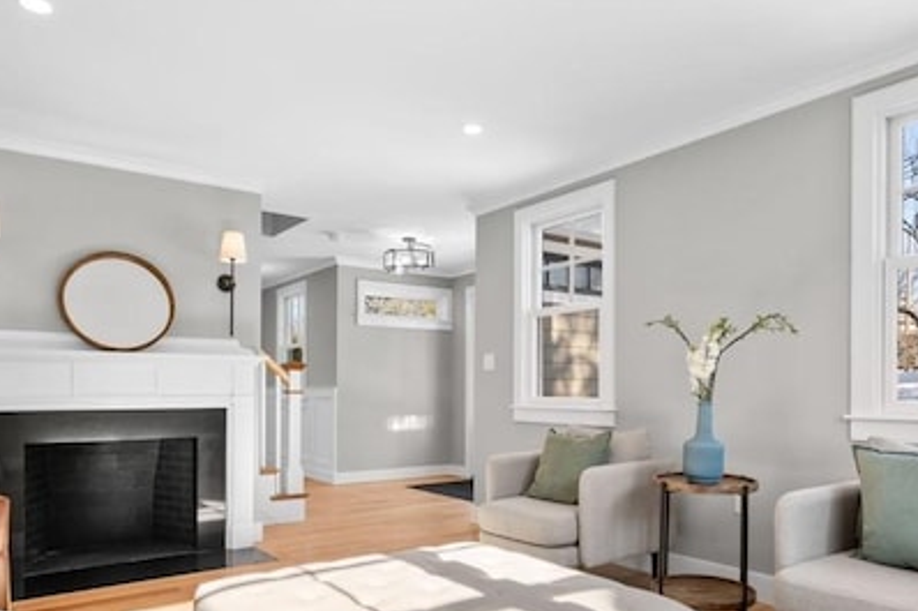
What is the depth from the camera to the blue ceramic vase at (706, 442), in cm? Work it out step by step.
Edge pixels: (704, 399), (703, 484)
True size parallel to the image plane ≈ 36.8 cm
Size in the image = √((704 − 703)² + (484 − 399)²) = 85 px
Focal length ≈ 690 px
Distance from the camera = focal length × true size ÷ size in the image = 690 × 36.8 ÷ 85 = 298.7 cm
